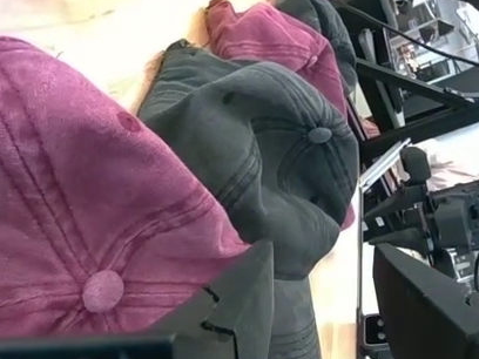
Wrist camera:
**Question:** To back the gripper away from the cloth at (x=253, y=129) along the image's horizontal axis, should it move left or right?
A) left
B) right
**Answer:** B) right

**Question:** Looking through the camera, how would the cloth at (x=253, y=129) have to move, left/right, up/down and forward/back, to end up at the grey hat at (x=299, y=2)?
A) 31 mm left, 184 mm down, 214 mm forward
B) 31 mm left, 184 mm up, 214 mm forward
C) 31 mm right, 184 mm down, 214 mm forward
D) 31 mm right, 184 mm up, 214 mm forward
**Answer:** D) 31 mm right, 184 mm up, 214 mm forward

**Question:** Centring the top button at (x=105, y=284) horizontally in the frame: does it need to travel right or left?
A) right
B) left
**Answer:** A) right

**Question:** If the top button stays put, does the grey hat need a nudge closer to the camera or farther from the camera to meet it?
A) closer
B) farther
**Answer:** A) closer

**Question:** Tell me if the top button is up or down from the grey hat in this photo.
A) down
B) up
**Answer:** A) down

